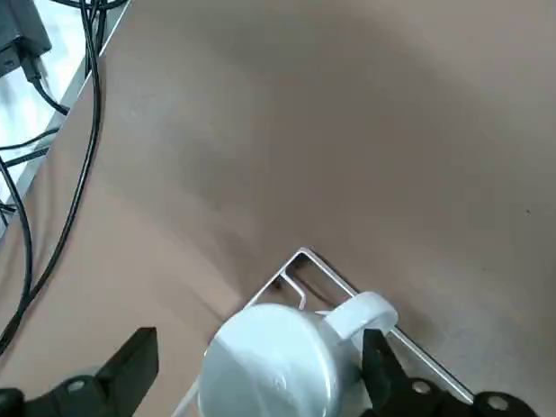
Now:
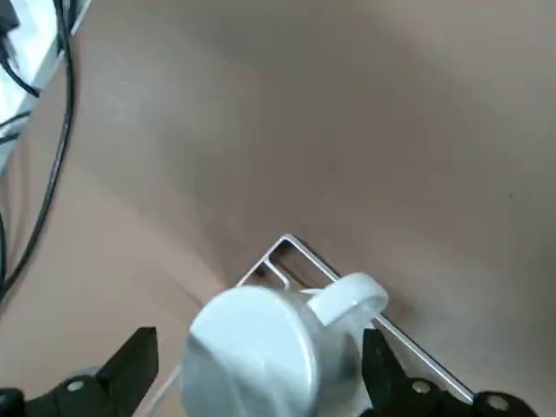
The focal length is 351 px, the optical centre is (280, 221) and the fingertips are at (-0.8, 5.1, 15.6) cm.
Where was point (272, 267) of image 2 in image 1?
[288, 279]
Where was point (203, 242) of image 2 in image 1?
[221, 254]
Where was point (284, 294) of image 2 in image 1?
[303, 312]
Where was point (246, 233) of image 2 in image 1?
[262, 246]
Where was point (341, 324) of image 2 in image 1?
[356, 337]
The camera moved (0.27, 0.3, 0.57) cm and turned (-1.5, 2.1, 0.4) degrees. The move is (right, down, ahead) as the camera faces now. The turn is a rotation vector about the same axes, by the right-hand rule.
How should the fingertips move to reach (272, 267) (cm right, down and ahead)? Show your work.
In image 1: (288, 279)
Lens distortion: small
Without the rotation = (288, 279) rotated by (1.5, -2.1, -0.4) degrees = (275, 270)
Parallax in x = 275 - 272 = 3 px, too small to triangulate
Depth by eye: about 28.1 cm
Right of the camera = (x - centre x) * depth / focal length = (272 - 280) * 28.1 / 351 = -0.6 cm
Down from the camera = (y - centre y) * depth / focal length = (267 - 221) * 28.1 / 351 = 3.7 cm
Offset = (right, down, depth) - fingertips = (-0.6, 3.7, 28.1) - (-0.8, 5.1, 15.6) = (0.2, -1.4, 12.5) cm
Would closing now pinch that exact spot? no
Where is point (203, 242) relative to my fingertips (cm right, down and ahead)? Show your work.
In image 1: (221, 254)
Lens distortion: small
Without the rotation = (221, 254) rotated by (1.5, -2.1, -0.4) degrees = (208, 245)
Parallax in x = 208 - 203 = 5 px, too small to triangulate
Depth by eye: about 29.0 cm
Right of the camera = (x - centre x) * depth / focal length = (203 - 280) * 29.0 / 351 = -6.4 cm
Down from the camera = (y - centre y) * depth / focal length = (242 - 221) * 29.0 / 351 = 1.7 cm
Offset = (right, down, depth) - fingertips = (-6.4, 1.7, 29.0) - (-0.8, 5.1, 15.6) = (-5.6, -3.4, 13.4) cm
Would closing now pinch that exact spot? no
